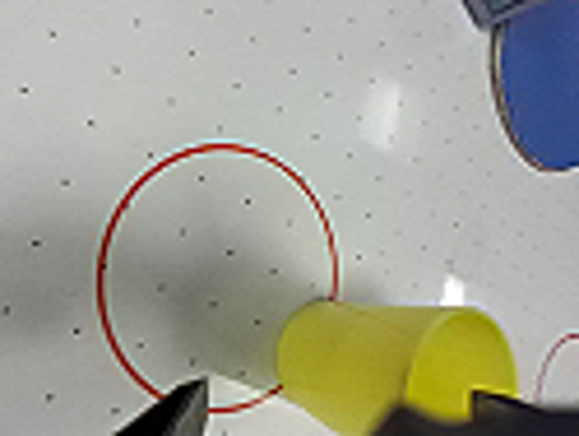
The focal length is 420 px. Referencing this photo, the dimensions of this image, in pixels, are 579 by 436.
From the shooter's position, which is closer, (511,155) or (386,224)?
(386,224)

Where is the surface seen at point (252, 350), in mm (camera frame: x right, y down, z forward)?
(-18, 63, 200)

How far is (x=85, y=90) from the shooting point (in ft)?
0.541

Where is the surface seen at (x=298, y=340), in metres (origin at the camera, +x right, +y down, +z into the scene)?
(0.004, 0.056, 0.194)

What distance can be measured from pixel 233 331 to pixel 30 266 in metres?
0.090

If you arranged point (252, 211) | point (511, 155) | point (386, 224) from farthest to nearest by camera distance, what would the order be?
point (511, 155)
point (386, 224)
point (252, 211)

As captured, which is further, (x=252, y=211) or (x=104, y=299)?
(x=252, y=211)

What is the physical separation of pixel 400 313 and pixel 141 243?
11.0 centimetres

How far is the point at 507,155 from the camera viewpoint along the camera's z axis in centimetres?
34.9

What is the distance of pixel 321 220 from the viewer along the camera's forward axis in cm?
23.2

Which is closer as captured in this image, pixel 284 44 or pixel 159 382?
pixel 159 382

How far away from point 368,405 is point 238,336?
6.9cm

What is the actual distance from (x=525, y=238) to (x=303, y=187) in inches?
9.03

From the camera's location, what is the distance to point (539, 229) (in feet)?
1.213

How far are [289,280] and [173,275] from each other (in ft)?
0.202

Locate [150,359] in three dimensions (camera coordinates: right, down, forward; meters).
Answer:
(-0.058, 0.059, 0.173)

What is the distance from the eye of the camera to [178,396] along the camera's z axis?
106 millimetres

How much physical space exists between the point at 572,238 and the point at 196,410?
0.407 m

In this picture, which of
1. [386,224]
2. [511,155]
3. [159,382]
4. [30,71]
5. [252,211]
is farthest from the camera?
[511,155]

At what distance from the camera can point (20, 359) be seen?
146 millimetres

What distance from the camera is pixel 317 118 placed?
0.238m

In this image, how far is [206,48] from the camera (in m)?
0.200

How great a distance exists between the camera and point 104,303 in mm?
164
